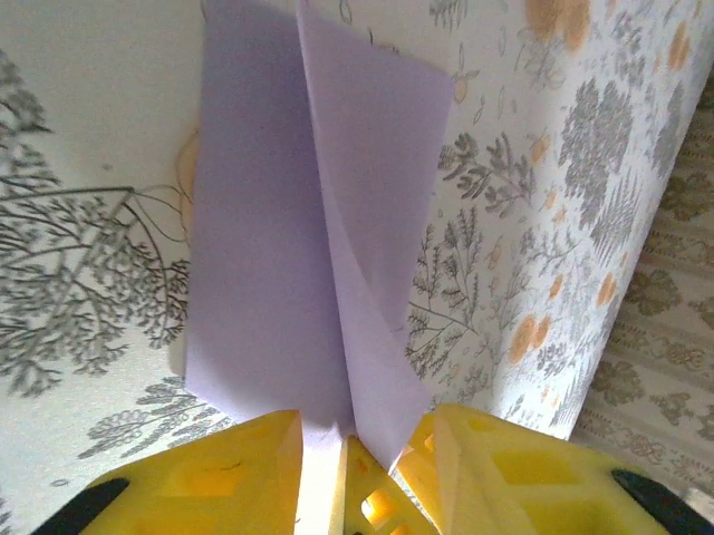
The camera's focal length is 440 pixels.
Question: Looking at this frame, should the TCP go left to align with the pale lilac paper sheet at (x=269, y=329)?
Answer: Yep

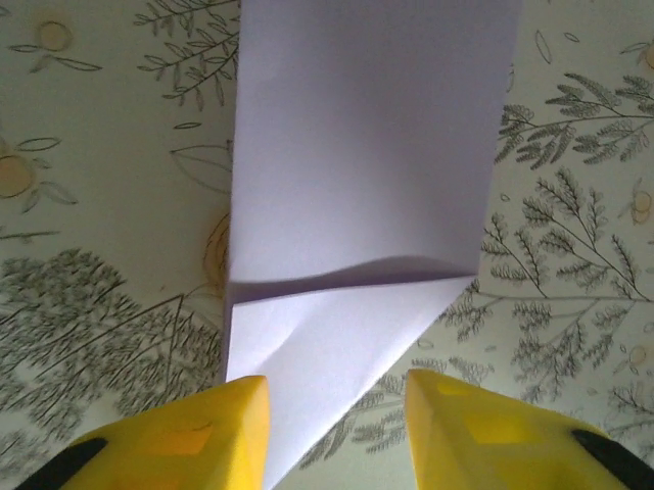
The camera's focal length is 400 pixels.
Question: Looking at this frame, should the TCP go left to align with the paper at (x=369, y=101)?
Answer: Nope

